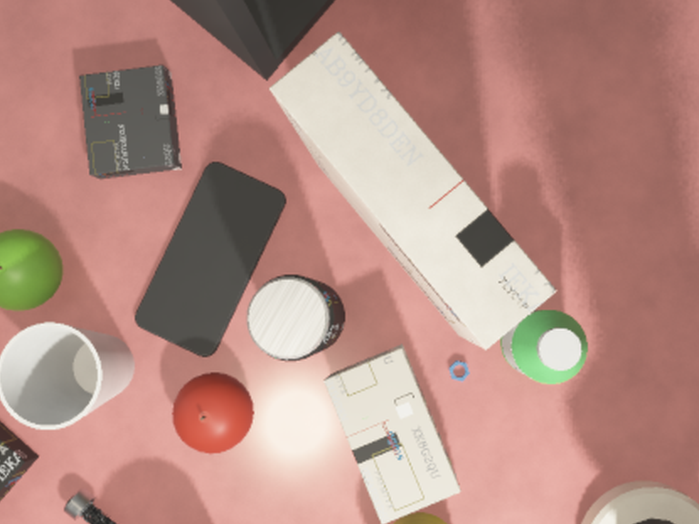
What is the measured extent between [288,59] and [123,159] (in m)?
0.169

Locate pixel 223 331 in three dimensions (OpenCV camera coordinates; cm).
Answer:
(-10.9, 6.0, 74.9)

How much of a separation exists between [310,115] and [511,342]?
0.882 ft

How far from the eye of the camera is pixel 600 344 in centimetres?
73.2

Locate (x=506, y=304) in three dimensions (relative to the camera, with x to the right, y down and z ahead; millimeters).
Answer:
(89, 24, 475)

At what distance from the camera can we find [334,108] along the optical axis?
1.602ft

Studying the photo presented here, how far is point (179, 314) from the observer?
2.467ft

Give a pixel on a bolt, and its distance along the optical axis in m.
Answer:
[91, 514], 0.737 m

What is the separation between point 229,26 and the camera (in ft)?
2.064

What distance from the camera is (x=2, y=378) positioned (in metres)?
0.656

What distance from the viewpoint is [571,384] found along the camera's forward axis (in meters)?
0.732

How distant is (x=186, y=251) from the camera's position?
755 millimetres

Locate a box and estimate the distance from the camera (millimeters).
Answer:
[410,194], 482 millimeters

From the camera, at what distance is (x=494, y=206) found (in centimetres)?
74.6
